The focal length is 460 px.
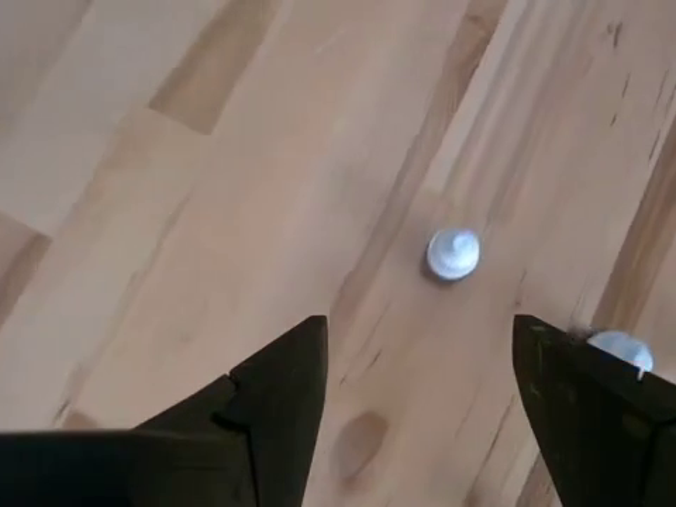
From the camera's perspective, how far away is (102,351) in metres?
0.205

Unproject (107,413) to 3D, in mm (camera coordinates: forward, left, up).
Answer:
(200, 95, -67)

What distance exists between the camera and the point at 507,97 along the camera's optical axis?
19.7 cm

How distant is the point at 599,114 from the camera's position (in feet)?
0.629

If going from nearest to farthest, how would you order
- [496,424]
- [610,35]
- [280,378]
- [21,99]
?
[280,378] < [496,424] < [610,35] < [21,99]

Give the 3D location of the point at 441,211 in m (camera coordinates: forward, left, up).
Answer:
(0.192, -0.044, 0.018)

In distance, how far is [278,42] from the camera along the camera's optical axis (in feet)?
0.702

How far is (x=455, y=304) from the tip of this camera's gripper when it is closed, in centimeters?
8.3

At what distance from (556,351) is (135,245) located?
0.180 m

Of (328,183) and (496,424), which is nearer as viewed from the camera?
(496,424)

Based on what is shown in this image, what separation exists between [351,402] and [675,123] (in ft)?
0.607

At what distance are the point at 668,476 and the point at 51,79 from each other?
0.265 metres

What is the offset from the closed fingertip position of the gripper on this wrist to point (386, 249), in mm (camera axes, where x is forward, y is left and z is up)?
(85, 1, 21)

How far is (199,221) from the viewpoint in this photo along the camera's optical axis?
20.5 centimetres

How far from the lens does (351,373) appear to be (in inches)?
7.35

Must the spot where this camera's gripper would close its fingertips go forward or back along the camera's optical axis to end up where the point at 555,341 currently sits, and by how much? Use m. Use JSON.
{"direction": "back", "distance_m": 0.023}

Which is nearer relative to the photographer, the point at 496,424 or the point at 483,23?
the point at 496,424

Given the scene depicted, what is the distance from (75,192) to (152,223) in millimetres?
39

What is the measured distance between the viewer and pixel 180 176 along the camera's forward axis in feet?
0.685

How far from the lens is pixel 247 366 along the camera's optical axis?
0.080 meters

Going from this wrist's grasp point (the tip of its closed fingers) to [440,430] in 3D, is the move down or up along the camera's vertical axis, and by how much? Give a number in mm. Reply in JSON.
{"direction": "down", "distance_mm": 51}

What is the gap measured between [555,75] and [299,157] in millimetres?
120

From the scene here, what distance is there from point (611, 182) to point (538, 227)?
38mm

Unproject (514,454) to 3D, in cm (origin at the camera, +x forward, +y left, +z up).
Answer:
(17.5, -7.0, -8.0)

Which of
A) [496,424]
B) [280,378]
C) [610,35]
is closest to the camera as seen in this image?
[280,378]

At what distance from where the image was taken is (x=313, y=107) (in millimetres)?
207
